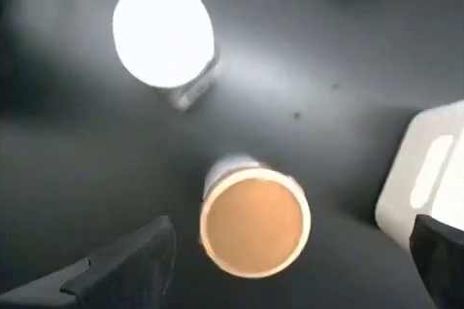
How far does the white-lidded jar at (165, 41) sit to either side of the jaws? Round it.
6 cm to the left
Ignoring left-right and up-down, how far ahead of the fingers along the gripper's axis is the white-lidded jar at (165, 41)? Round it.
7 cm
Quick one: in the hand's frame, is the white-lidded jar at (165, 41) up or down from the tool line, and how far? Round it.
7 cm up
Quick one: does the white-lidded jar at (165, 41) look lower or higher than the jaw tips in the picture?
higher
